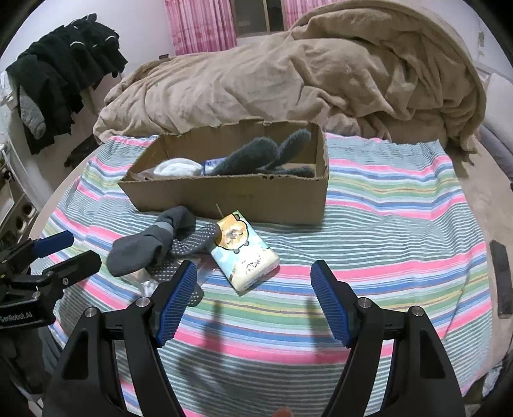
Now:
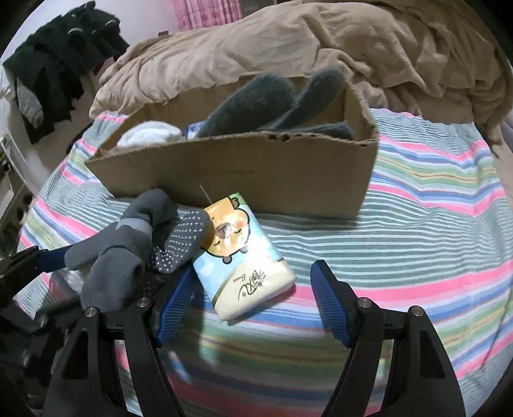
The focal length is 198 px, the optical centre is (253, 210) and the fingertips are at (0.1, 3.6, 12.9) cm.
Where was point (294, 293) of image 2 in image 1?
[279, 270]
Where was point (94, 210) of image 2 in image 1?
[123, 222]
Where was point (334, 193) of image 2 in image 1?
[303, 209]
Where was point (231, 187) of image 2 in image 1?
[237, 205]
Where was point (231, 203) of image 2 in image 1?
[234, 217]
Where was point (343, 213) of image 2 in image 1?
[309, 221]
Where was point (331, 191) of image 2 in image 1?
[300, 207]
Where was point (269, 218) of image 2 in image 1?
[261, 225]
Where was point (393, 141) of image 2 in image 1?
[358, 165]
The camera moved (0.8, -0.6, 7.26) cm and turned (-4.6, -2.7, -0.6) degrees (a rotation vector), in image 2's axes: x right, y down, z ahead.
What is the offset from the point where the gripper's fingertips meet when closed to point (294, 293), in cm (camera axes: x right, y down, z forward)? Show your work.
Match in image 1: (279, 270)
Lens distortion: too large to triangulate
Depth by eye: about 10.8 cm
Right of the camera: about 2.4 cm
Down from the camera: about 4.9 cm
From the fingertips = (right, down, depth) - fingertips = (2.4, 4.9, 10.8) - (0.1, 3.6, 12.9) = (2.3, 1.3, -2.1) cm
Between the fingers? maybe
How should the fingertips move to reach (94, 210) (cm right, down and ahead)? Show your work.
Match in image 1: (123, 222)
Lens distortion: too large to triangulate
Depth by eye: about 17.4 cm
Right of the camera: about -18.4 cm
Down from the camera: about 0.0 cm
From the fingertips = (right, down, depth) - fingertips = (-18.4, 0.0, 17.4) - (0.1, 3.6, 12.9) = (-18.5, -3.6, 4.5) cm
Between the fingers? no
